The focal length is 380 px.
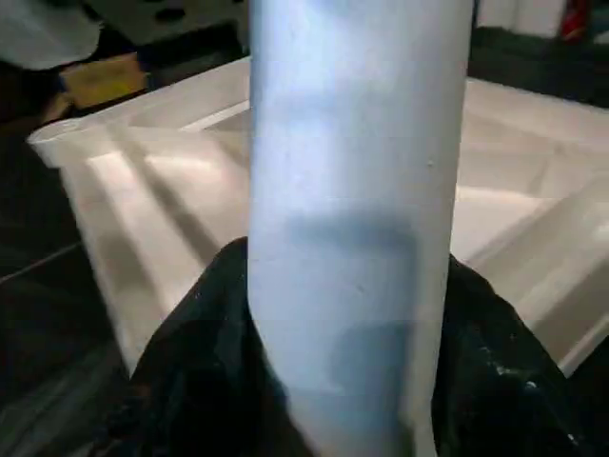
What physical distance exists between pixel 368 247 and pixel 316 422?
0.116ft

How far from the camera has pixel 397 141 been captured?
63mm

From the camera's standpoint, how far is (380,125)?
62 mm

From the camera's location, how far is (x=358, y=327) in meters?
0.065

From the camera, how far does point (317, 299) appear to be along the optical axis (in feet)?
0.213

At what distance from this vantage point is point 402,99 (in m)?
0.062

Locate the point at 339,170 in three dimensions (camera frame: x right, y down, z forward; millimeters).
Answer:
(6, -10, 63)

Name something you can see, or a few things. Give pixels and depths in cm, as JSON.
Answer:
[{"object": "tube", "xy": [357, 191], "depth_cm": 6.3}]

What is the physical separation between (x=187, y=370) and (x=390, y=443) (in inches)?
1.61

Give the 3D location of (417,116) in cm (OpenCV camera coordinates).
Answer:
(1.9, -1.9, 6.4)

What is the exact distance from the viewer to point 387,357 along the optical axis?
6.8 cm

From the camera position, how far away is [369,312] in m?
0.065

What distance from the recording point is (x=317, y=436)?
0.234 ft

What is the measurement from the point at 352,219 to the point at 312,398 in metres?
0.035

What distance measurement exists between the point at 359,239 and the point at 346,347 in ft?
0.063
